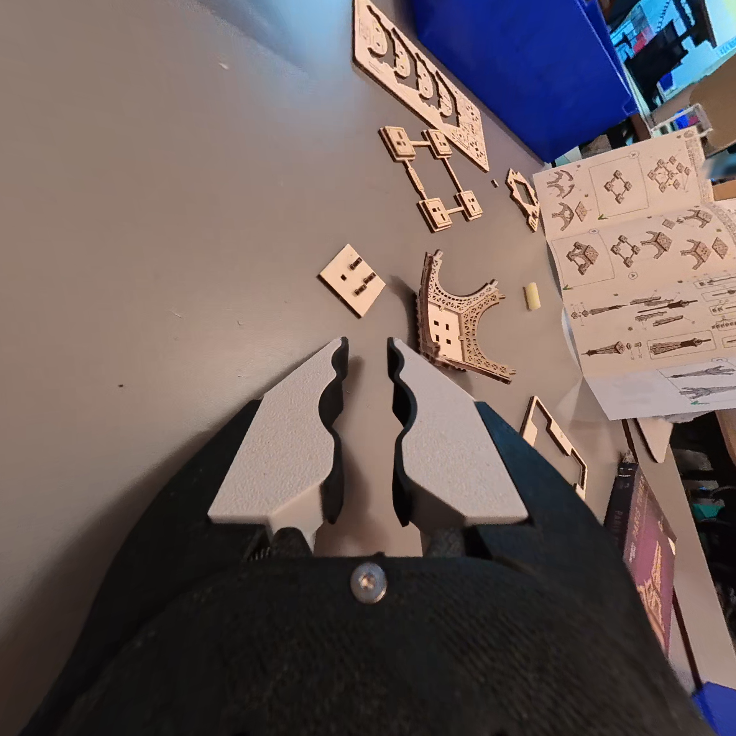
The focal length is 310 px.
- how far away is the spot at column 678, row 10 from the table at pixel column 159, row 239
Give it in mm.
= 5945
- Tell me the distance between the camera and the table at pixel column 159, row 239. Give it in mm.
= 122
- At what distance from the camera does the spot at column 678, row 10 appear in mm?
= 3278
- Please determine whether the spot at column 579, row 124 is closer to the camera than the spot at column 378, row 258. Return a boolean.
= False
